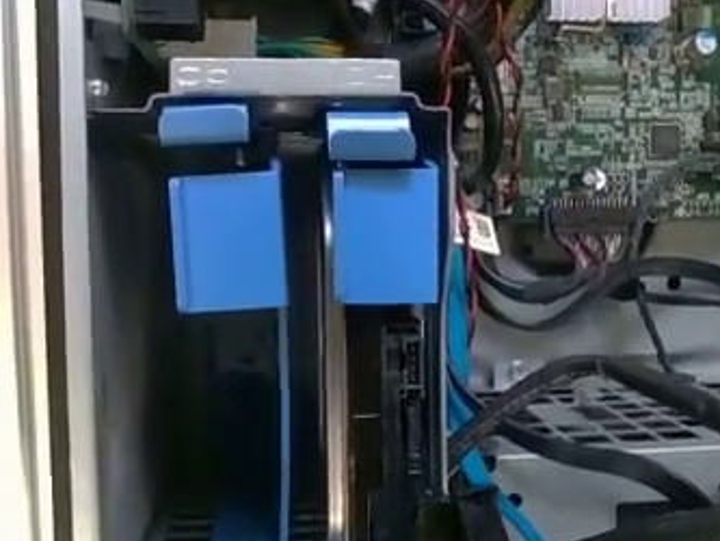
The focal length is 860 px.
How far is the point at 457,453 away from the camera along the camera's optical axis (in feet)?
0.627

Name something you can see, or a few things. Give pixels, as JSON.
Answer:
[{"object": "blue disk wire", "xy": [459, 319]}]

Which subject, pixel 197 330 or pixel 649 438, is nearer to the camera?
pixel 649 438

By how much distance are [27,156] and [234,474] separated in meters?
0.136

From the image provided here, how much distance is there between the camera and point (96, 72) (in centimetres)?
15.9

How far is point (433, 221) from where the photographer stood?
0.168m

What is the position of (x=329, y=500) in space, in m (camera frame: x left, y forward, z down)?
(0.006, 0.177, 0.047)

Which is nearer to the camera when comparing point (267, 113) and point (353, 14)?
point (267, 113)

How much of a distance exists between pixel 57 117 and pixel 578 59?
0.690 ft

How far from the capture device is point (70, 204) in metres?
0.151

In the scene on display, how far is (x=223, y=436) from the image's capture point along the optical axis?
0.301 meters

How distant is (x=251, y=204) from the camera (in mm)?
164

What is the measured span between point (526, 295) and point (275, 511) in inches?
4.80

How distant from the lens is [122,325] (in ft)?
0.614

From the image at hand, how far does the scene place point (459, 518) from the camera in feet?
0.462

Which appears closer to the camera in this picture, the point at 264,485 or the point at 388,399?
the point at 388,399

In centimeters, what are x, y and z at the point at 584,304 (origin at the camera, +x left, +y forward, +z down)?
(-8.4, 32.0, 1.3)

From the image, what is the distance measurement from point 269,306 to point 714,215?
0.708ft
